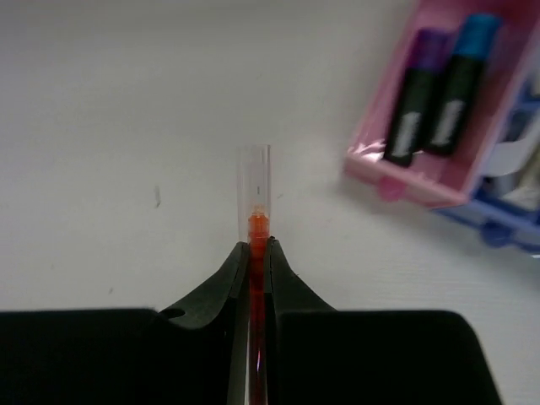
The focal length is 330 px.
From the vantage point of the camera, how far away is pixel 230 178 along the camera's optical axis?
29.0cm

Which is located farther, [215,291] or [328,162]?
[328,162]

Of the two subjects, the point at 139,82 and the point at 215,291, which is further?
the point at 139,82

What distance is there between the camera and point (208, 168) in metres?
0.294

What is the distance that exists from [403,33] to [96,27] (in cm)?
28.7

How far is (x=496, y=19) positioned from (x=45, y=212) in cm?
41.3

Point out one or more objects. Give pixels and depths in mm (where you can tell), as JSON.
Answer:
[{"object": "clear cap", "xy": [256, 190]}, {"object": "blue highlighter", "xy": [460, 80], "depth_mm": 242}, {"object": "pink bin", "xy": [405, 181], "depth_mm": 200}, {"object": "purple highlighter", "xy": [413, 97], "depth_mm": 248}]

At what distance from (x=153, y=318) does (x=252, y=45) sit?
30.4 centimetres

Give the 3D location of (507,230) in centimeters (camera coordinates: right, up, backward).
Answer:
(14.5, -1.6, -20.3)

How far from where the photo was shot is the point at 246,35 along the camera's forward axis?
0.298 meters

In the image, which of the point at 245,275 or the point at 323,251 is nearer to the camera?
the point at 245,275

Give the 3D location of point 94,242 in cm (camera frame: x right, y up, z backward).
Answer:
(-16.4, -3.5, -30.7)

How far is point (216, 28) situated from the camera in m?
0.303

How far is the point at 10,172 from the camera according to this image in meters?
0.328

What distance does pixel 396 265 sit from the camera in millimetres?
263

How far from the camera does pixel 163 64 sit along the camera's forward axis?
0.309 m

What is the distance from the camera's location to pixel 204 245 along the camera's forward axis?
0.290 metres

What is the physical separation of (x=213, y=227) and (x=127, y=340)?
0.260 m
